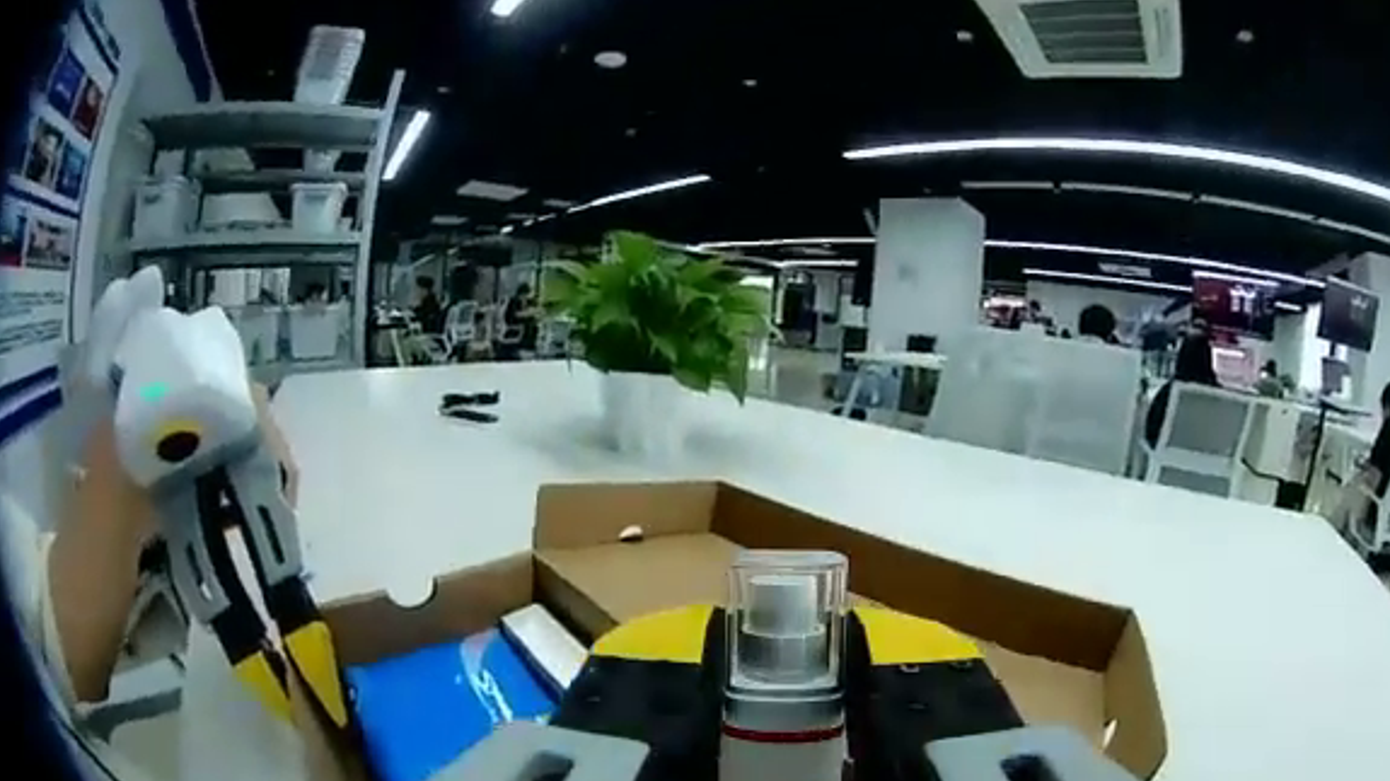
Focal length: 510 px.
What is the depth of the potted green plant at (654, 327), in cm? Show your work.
True size ≈ 26.5 cm
Opposite edges: (588, 361), (743, 283)
Size in pixels = √((743 − 588)² + (361 − 283)²) = 174 px
Depth = focal length × true size ÷ size in pixels = 510 × 26.5 ÷ 174 = 77.7 cm
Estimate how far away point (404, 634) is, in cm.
18.3
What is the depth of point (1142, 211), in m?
4.080
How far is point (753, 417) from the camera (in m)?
1.132
